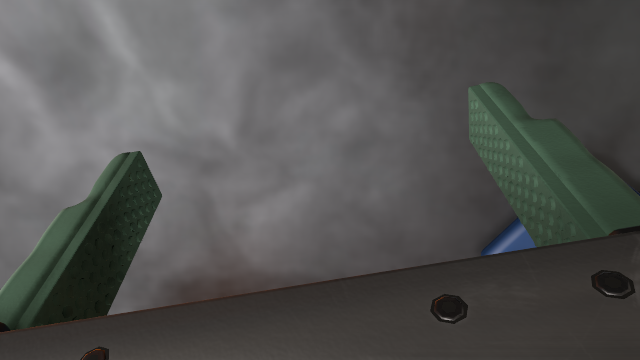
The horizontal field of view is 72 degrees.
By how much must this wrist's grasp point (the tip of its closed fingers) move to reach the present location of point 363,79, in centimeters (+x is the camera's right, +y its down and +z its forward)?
(2.9, -4.3, 8.9)

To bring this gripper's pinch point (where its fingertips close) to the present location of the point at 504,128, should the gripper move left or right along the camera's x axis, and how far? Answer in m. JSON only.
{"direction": "right", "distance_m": 0.054}

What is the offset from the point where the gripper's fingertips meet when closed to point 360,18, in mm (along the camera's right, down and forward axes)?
(26, -70, 74)

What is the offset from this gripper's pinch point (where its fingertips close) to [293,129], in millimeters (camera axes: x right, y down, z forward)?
(-10, -17, 105)

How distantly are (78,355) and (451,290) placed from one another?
0.178 ft

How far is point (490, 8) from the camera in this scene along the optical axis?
0.22 meters

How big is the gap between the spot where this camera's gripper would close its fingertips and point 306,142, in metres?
0.11

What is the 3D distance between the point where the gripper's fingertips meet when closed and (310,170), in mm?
117

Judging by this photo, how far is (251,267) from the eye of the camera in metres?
0.31

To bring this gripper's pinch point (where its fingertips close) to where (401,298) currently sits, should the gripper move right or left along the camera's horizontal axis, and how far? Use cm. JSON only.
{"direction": "right", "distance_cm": 1.6}

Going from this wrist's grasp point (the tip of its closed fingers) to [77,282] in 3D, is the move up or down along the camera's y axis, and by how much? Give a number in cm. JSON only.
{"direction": "down", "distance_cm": 3.7}

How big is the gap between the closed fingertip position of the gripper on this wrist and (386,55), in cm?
10.7

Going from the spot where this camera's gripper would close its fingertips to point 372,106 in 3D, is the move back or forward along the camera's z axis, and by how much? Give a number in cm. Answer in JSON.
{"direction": "forward", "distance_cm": 9.7}

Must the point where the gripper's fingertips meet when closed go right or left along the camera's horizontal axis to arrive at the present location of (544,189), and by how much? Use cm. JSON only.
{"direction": "right", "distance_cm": 5.4}

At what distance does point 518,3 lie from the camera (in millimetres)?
221

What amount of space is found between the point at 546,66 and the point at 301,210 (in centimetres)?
16.1

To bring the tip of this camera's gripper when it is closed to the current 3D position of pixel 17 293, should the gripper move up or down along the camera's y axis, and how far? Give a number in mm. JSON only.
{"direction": "down", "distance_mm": 38}

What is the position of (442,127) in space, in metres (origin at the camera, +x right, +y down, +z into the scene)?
(0.070, -0.030, 0.254)

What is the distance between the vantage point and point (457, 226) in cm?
28.6

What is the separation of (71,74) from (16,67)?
0.03m
